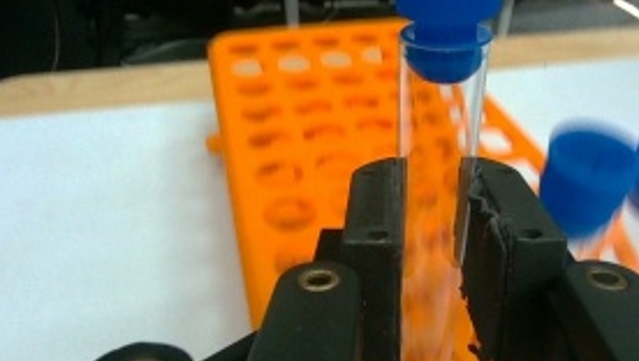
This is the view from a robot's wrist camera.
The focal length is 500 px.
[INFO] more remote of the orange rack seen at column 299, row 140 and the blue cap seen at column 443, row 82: The orange rack.
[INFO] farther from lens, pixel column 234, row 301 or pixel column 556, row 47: Pixel column 556, row 47.
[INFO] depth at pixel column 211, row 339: 7.6 inches.
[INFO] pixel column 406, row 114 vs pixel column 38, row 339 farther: Pixel column 38, row 339.
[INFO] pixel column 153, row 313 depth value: 8.0 inches.
